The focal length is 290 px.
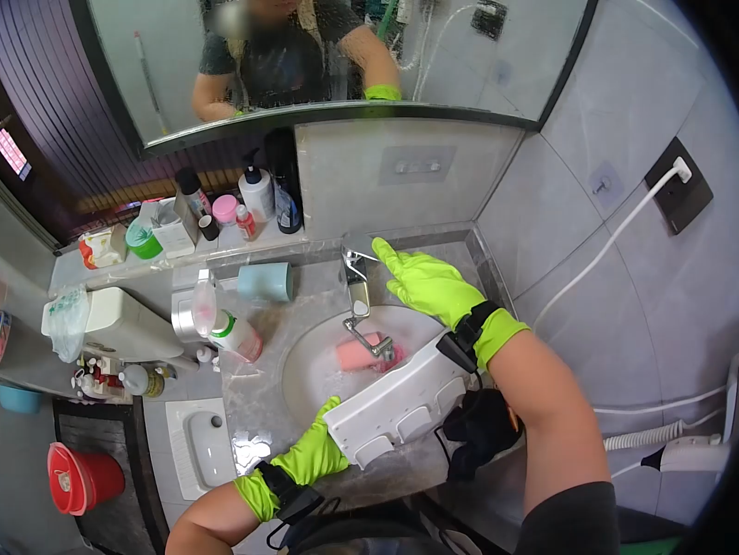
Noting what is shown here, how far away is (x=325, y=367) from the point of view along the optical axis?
2.140 ft

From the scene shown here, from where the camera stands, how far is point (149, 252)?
0.48 m

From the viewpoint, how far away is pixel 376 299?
0.62m

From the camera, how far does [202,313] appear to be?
32.4 centimetres

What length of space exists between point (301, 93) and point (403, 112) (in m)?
0.48

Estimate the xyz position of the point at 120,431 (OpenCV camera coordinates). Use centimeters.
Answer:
(-125.8, 82.9, 87.5)

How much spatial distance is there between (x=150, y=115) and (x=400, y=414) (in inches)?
66.33

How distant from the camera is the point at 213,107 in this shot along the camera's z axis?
562 mm

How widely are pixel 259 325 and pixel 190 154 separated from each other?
0.37 metres

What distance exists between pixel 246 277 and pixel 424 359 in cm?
36.0

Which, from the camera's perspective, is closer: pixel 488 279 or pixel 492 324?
pixel 492 324

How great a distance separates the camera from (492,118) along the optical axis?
13.88 inches

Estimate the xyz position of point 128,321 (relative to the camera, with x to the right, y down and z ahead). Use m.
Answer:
(-0.572, 0.109, 0.493)

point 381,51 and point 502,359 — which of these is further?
point 381,51

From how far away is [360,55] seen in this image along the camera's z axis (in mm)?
534

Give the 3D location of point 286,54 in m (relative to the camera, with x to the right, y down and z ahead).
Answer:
(-0.200, -0.596, 0.561)

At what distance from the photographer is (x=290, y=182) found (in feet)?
1.65

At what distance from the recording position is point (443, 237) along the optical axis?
0.66m

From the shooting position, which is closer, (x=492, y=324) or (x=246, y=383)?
(x=492, y=324)

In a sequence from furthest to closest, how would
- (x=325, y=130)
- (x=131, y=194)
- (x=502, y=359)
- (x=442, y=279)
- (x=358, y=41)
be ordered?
(x=358, y=41)
(x=131, y=194)
(x=442, y=279)
(x=325, y=130)
(x=502, y=359)

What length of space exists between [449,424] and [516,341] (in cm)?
28.1

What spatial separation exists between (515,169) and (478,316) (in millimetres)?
327

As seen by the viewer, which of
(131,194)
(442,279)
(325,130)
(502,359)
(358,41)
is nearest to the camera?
(502,359)
